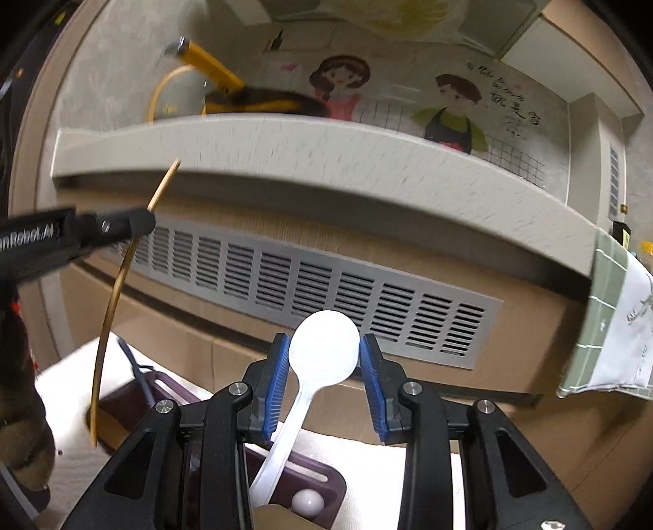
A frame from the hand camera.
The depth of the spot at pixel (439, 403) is 6.9 cm.
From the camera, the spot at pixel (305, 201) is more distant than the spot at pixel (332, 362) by 9.6 cm.
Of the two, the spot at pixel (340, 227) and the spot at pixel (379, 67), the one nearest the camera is the spot at pixel (340, 227).
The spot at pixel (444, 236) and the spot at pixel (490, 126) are 75.8 cm apart.
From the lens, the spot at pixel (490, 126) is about 58.9 cm away.
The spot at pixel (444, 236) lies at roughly 19.6 cm from the camera.
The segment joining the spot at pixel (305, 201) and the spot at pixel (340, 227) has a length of 3.8 cm.
